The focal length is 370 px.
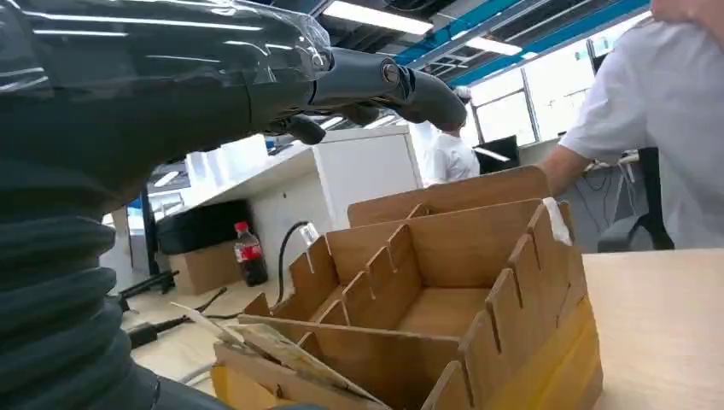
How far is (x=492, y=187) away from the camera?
263mm

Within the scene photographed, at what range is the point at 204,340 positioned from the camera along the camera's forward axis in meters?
0.547

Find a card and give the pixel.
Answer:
(283, 360)
